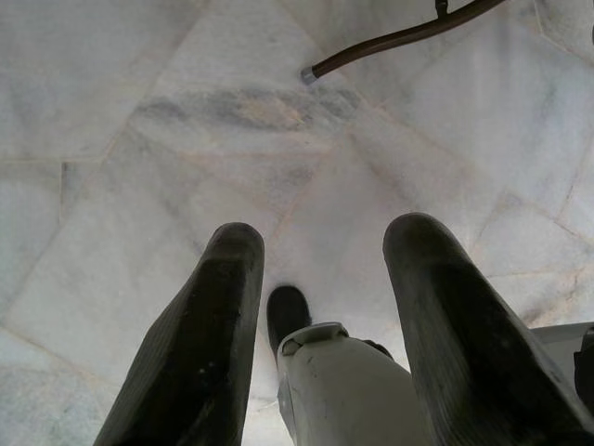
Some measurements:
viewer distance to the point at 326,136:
653 millimeters
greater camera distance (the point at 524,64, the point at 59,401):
the point at 524,64
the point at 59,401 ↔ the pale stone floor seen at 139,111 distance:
489 millimeters
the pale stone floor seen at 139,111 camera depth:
638 millimeters
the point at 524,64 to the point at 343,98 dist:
351 millimeters
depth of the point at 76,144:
629 millimeters
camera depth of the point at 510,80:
688 millimeters
